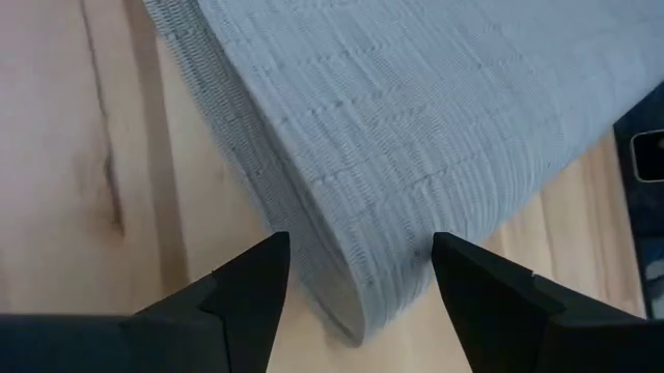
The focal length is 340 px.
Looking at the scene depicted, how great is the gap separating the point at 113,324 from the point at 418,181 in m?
0.099

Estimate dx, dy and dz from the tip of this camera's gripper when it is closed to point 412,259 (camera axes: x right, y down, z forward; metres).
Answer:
(0.016, 0.004, 0.003)

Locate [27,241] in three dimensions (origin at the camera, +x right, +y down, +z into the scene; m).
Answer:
(-0.082, 0.014, 0.089)

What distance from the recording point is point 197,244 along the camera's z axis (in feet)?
0.363

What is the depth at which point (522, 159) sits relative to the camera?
0.147 m

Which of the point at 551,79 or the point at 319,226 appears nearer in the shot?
the point at 319,226

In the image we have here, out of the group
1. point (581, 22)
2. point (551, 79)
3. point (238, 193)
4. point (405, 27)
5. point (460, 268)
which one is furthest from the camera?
point (581, 22)

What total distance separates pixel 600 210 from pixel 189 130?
309mm

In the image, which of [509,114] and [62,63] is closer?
[62,63]

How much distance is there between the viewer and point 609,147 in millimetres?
293

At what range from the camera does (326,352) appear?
13.0 centimetres

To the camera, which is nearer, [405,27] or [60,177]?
[60,177]

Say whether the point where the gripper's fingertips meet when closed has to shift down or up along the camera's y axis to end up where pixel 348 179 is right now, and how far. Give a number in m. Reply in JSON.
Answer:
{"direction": "up", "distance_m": 0.022}

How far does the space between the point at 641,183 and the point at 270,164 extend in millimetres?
339

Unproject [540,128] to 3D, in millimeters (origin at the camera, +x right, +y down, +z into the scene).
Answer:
(97, -29, 157)

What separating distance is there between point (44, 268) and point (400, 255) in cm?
10.2

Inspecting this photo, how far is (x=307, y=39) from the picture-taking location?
0.396 feet

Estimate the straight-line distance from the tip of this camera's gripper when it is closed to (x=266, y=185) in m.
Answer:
0.039

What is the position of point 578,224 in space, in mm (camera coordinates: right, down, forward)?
(181, 25, 247)

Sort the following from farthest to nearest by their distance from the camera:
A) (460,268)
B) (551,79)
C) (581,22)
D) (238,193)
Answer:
1. (581,22)
2. (551,79)
3. (238,193)
4. (460,268)

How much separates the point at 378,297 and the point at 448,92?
0.087 meters

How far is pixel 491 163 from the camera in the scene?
0.446 ft

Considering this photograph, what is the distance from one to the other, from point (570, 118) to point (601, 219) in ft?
0.482

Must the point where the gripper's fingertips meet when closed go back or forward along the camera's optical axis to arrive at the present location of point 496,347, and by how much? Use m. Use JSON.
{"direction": "back", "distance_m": 0.036}

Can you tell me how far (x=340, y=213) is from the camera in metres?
0.103

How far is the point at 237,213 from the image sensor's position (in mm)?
118

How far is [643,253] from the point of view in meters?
0.306
